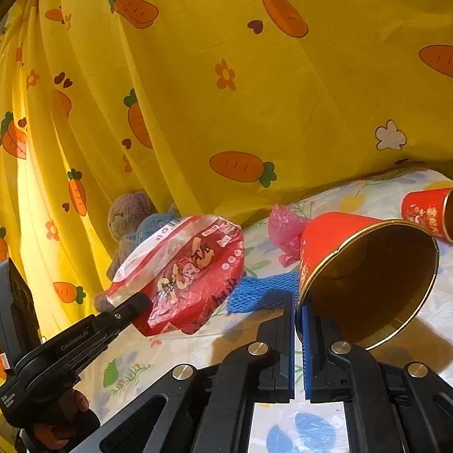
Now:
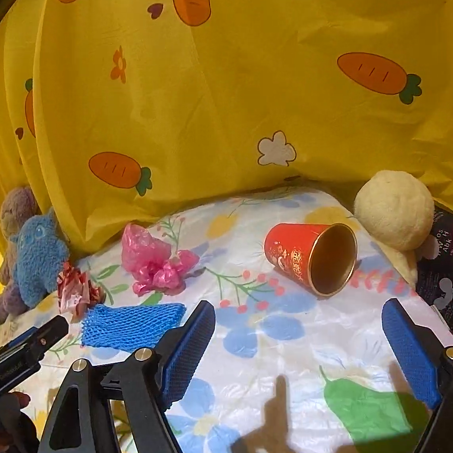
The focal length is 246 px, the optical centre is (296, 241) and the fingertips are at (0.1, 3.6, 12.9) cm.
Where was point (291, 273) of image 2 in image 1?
[427, 227]
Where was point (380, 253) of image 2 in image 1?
out of view
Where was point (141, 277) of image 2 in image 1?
[291, 248]
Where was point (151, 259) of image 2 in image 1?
[301, 231]
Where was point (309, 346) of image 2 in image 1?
[449, 279]
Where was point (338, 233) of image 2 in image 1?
out of view
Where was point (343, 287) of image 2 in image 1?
out of view
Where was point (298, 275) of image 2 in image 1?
[434, 227]
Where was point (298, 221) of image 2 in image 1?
[423, 190]
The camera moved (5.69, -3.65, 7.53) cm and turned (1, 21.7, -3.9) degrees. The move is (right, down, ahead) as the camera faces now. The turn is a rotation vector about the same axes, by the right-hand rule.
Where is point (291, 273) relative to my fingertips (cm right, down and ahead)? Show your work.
Same point in image 1: (427, 227)
Lens distortion: large, but it has little effect on this depth
Without the rotation = (427, 227) rotated by (-1, -21.7, 3.9) degrees = (324, 238)
Disparity in y = 238 - 273 = -35 px
Pixels from centre = 238 - 241 = -3 px
Depth = (focal length · move down - pixels from centre · move ahead) / disparity = (246 · (-3.65) - (-3) · 7.53) / (-35) = (-897.9 - (-22.59)) / (-35) = -875.31 / (-35) = 25.0 cm
Right of the camera = (x - centre x) · depth / focal length = (291 - 296) · 25.0 / 246 = -0.5 cm
Down from the camera = (y - centre y) · depth / focal length = (273 - 241) · 25.0 / 246 = 3.3 cm
Offset = (right, down, depth) - fingertips = (-0.5, 3.3, 25.0) - (0.1, 3.6, 12.9) = (-0.6, -0.3, 12.1) cm
Between the fingers? no
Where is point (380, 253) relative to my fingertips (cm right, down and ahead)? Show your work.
Same point in image 1: out of view, so can't triangulate
Depth by eye ≈ 28.3 cm
Right of the camera ≈ 10.1 cm
Down from the camera ≈ 1.4 cm
Offset = (right, down, depth) - fingertips = (10.1, 1.4, 28.3) - (0.1, 3.6, 12.9) = (10.0, -2.2, 15.4) cm
Between the fingers? no
